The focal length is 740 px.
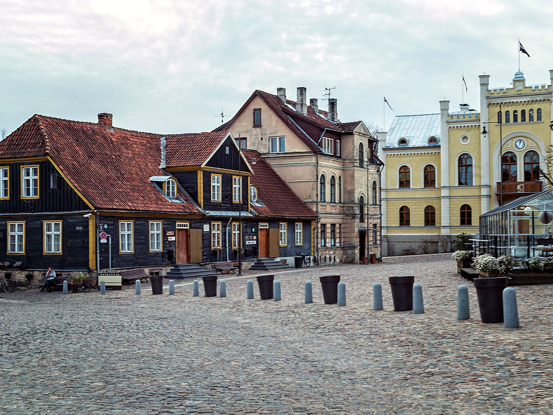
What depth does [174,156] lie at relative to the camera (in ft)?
139

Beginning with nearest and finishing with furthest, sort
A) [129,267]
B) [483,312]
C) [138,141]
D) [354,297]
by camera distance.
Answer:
[483,312], [354,297], [129,267], [138,141]

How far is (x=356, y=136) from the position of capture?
55.7m

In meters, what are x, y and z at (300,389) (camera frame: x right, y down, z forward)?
(0.33, 2.45, 9.95)

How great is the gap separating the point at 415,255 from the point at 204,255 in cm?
2755

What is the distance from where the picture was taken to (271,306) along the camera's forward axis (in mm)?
22421

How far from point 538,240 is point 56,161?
21.4 metres

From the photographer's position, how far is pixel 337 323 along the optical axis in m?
17.5

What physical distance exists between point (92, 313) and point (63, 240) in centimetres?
1332

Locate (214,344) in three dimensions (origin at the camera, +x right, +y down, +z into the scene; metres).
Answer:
(-1.20, 2.66, 14.39)

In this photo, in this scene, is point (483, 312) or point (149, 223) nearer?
point (483, 312)

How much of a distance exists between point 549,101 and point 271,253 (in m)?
28.1

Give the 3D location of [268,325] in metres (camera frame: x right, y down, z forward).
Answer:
(-0.19, 2.86, 17.87)

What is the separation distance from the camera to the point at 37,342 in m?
14.4

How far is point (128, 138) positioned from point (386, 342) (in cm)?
3039

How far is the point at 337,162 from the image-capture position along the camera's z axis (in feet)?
180

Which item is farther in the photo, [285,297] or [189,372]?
[285,297]

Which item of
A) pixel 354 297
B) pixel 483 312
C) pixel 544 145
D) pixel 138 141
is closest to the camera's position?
pixel 483 312

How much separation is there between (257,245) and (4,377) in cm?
3513

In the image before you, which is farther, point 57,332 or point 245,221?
point 245,221

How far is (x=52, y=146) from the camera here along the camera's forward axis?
3534cm

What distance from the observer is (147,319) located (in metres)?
19.5

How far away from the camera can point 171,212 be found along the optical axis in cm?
3751
